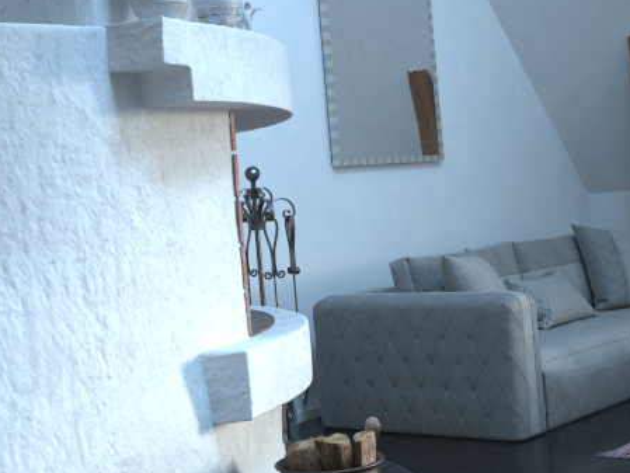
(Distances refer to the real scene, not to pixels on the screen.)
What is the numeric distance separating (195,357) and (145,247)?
0.37 m

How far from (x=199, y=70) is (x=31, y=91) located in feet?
1.59

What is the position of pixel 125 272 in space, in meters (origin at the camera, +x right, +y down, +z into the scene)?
(-0.52, 0.10, 3.40)

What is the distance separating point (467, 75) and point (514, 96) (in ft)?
1.70

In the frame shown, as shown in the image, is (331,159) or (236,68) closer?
(236,68)

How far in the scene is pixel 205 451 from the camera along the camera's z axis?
3577 millimetres

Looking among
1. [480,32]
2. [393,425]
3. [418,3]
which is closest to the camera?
[393,425]

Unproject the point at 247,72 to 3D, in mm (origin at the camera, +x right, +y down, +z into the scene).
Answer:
(-202, -491, 3704)

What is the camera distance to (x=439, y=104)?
23.3ft

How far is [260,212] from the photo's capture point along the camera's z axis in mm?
5377

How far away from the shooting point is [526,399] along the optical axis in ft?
17.0

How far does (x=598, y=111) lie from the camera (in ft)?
25.6

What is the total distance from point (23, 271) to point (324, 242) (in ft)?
10.4

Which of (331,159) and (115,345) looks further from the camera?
(331,159)

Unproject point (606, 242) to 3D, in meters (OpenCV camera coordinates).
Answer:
(1.59, 0.03, 6.82)

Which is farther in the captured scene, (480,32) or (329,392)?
(480,32)

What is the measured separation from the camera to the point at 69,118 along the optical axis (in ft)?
10.8

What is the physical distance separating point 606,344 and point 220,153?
9.06 ft

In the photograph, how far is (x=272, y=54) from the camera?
393cm

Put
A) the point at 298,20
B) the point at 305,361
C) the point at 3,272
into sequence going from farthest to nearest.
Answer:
1. the point at 298,20
2. the point at 305,361
3. the point at 3,272

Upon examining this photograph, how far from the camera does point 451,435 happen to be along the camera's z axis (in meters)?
5.36

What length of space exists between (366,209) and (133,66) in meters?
3.28

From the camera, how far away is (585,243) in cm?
685
